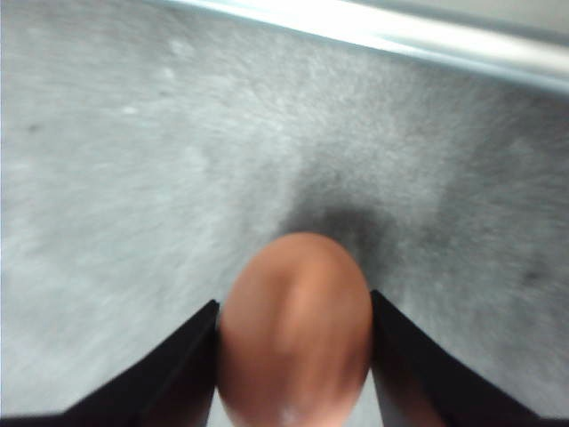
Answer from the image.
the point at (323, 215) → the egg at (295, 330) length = 5.8 centimeters
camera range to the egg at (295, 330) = 9.2 centimeters
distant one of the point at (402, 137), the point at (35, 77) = the point at (35, 77)
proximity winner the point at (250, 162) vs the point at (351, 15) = the point at (351, 15)
